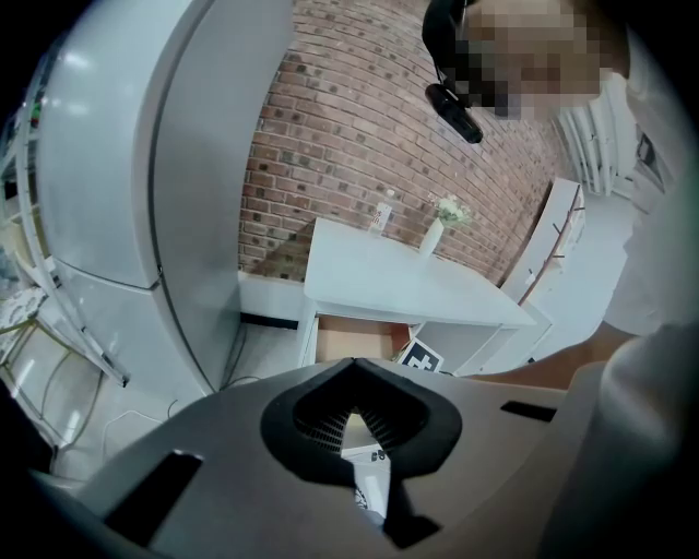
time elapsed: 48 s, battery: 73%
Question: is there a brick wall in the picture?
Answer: yes, there is

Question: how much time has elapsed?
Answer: 48 seconds have elapsed.

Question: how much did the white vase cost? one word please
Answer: unknown

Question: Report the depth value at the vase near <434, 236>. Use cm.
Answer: 75.6 centimetres.

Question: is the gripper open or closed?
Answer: it looks open

